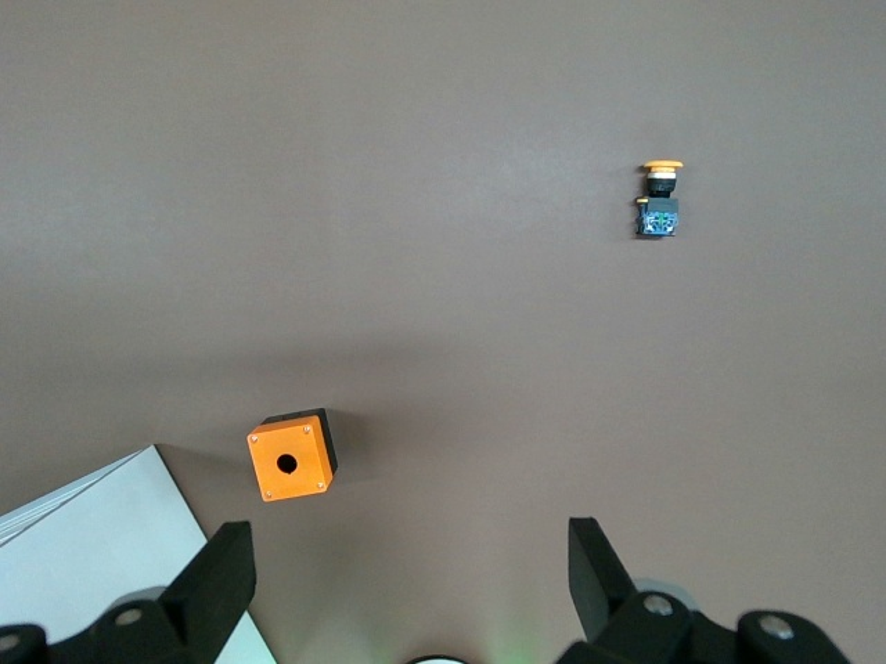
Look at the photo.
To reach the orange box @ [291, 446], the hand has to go left.
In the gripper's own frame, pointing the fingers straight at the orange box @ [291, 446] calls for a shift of 0.150 m left and 0.106 m down.
